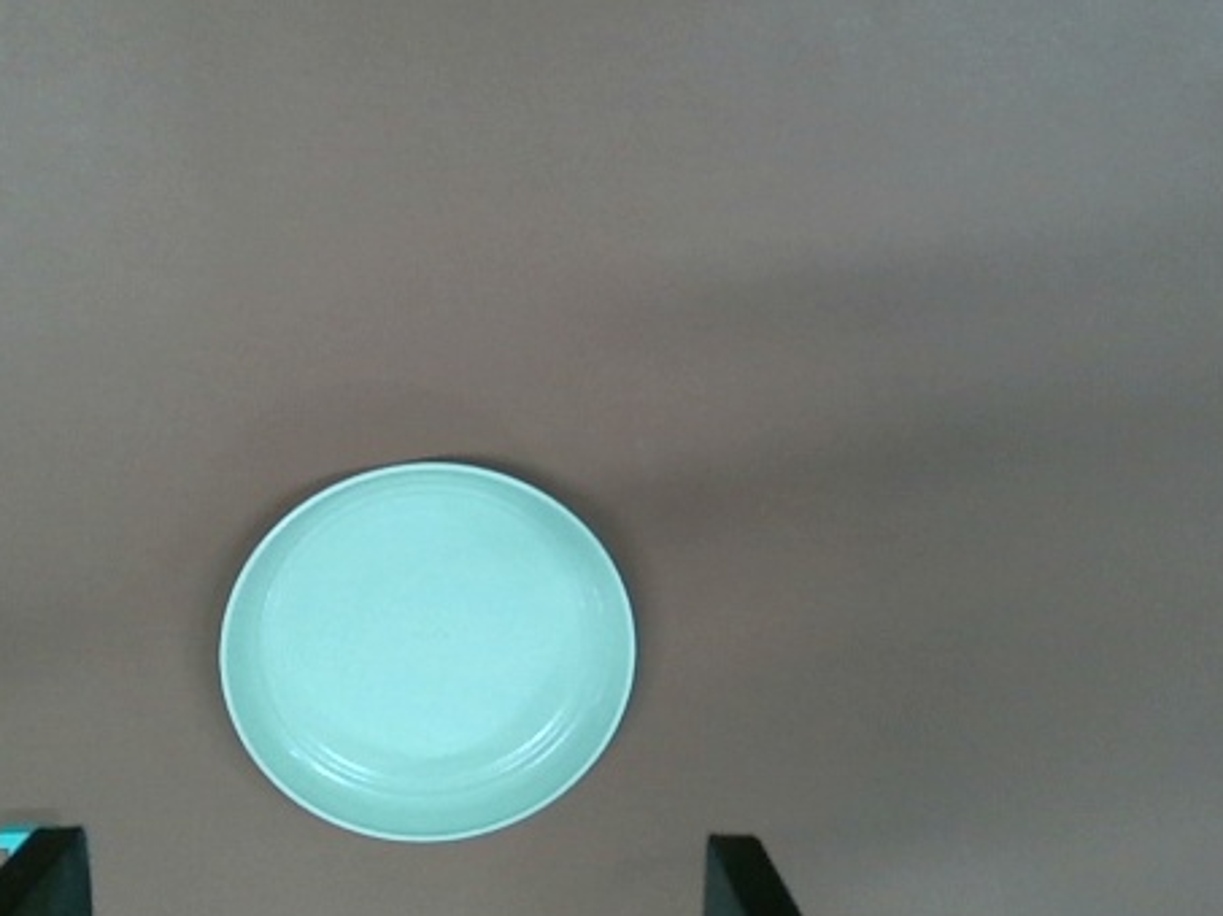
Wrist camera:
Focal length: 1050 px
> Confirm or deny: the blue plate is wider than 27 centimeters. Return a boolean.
False
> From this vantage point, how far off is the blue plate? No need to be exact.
The camera is 52 centimeters from the blue plate.
